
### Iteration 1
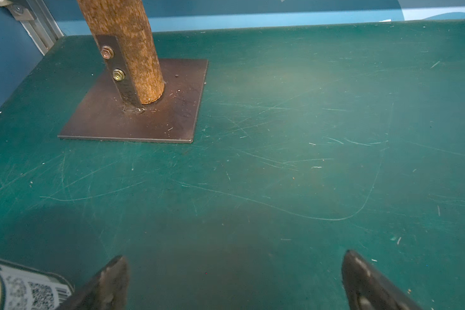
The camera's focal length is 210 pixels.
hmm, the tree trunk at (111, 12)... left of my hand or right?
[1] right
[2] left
[2] left
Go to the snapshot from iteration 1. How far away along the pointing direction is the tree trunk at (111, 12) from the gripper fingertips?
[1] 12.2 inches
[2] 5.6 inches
[2] 5.6 inches
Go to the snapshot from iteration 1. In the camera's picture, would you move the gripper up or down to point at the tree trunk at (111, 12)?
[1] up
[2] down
[1] up

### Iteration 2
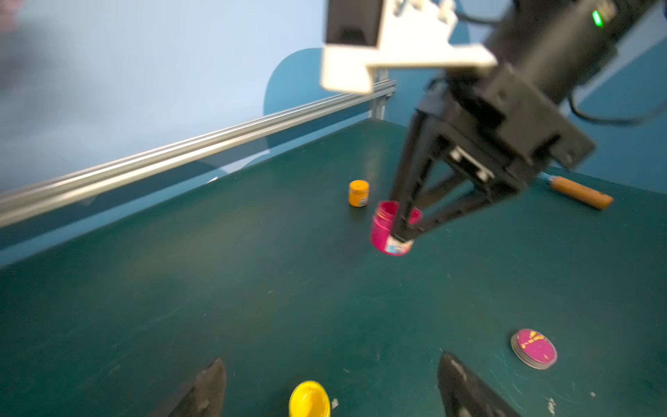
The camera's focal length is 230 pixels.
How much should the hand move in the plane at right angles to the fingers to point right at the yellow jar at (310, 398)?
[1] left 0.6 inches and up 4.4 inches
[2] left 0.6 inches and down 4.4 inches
[2] left 0.6 inches and down 4.4 inches
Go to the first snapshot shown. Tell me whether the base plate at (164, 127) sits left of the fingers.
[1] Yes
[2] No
[1] Yes
